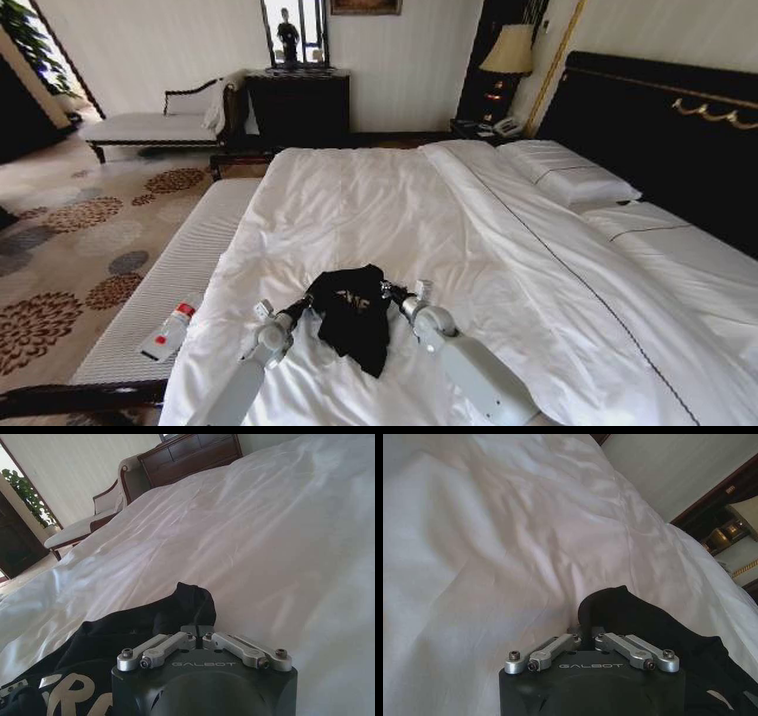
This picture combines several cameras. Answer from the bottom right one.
the white duvet at column 489, row 552 camera distance - 19cm.
nearer item, the surface at column 656, row 558 vs the surface at column 741, row 470 - The surface at column 656, row 558.
measured depth of the surface at column 440, row 612 - 13cm.
the surface at column 630, row 475 depth (from camera) - 304cm.
3D distance between the white duvet at column 489, row 552 and the surface at column 551, row 573 - 7cm.
closer: the surface at column 747, row 481 or the surface at column 551, row 573 - The surface at column 551, row 573.
